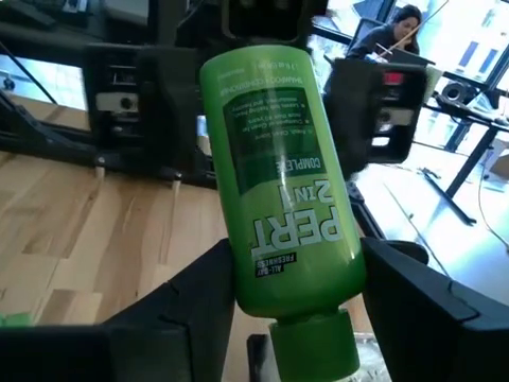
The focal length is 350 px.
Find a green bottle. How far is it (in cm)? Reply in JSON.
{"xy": [290, 221], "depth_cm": 9.2}
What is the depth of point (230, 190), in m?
0.10
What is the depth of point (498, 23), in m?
3.43
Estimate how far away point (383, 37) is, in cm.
246.0
